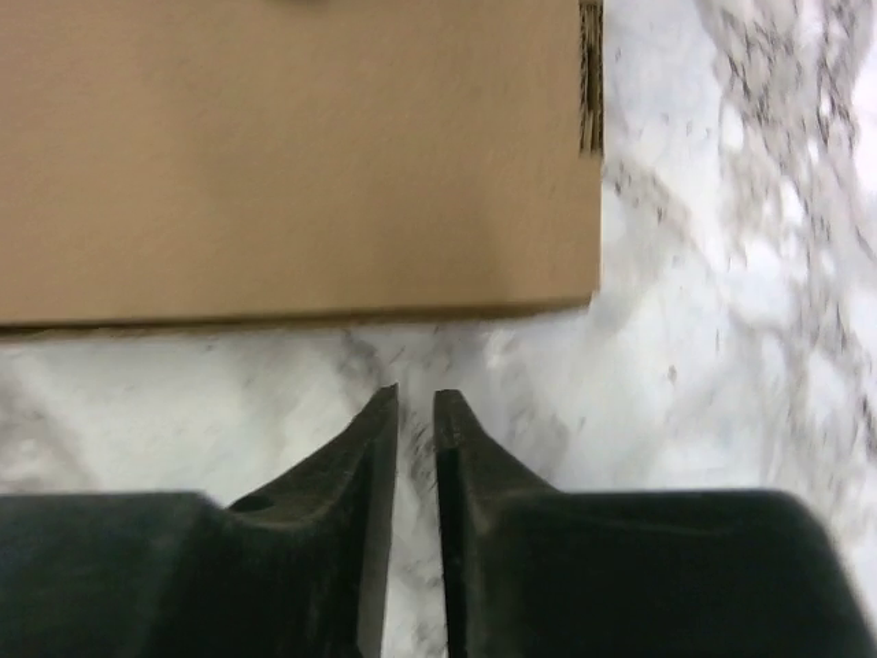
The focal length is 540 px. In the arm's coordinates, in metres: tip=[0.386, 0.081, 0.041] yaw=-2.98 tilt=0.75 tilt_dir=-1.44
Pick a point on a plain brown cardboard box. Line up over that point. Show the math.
Plain brown cardboard box: pixel (214, 158)
Going straight down, the gripper lands at: (416, 380)
Gap right in the image ~ -0.041 m
Gap up in the image ~ 0.058 m
Image right, in the arm's axes = (cos(yaw), sin(yaw)) = (cos(-2.98), sin(-2.98)) = (-0.987, -0.161)
Image up, in the arm's axes = (-sin(yaw), cos(yaw)) = (0.161, -0.987)
Move = gap right * image right + gap up * image up = -0.041 * (-0.987, -0.161) + 0.058 * (0.161, -0.987) = (0.050, -0.051) m
Target = tip + move = (0.386, 0.081) + (0.050, -0.051) = (0.436, 0.030) m
Distance to move = sqrt(0.050**2 + (-0.051)**2) = 0.071 m
Lined up before moving (within 0.02 m)? 0.071 >= 0.02, so no
